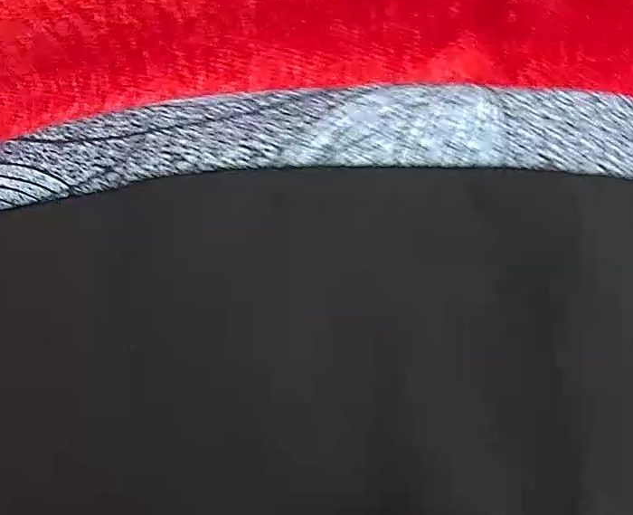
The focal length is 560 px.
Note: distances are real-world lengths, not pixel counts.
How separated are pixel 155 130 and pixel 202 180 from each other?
1.01 inches

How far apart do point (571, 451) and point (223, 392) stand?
9.3 cm

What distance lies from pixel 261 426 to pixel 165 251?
59 millimetres

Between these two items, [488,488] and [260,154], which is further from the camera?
[260,154]

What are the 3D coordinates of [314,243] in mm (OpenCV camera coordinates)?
(-1, -4, 158)

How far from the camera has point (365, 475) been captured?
125 mm

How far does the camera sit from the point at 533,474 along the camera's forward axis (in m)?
0.127

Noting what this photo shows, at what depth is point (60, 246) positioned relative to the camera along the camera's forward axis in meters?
0.157

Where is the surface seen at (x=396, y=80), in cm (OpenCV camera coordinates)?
(3.4, -7.2, 21.6)

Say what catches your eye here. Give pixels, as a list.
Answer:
- waistband [366,131]

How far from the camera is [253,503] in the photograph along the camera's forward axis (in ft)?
0.396

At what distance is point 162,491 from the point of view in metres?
0.121

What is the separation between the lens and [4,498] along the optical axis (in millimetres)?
119

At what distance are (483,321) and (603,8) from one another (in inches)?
5.77

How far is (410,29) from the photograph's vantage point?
20.1 centimetres

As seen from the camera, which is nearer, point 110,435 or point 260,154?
point 110,435

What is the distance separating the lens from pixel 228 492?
4.80 inches
